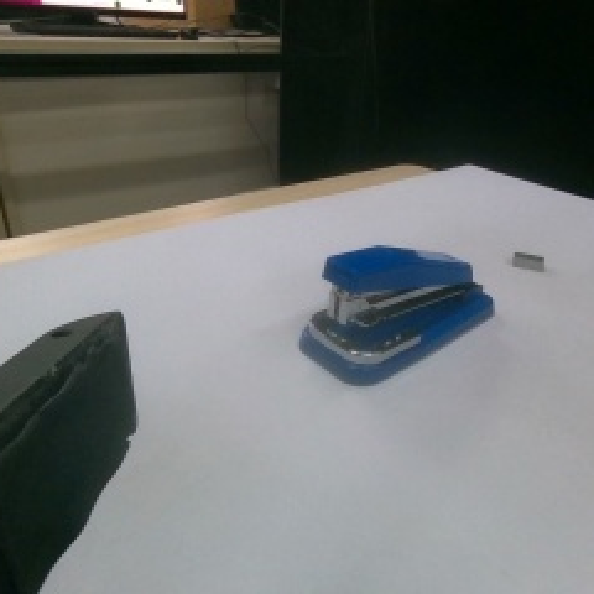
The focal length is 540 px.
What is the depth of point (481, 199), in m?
0.598
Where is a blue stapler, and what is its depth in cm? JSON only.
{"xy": [407, 300], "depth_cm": 32.1}
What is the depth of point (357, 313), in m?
0.294
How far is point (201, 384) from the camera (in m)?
0.280
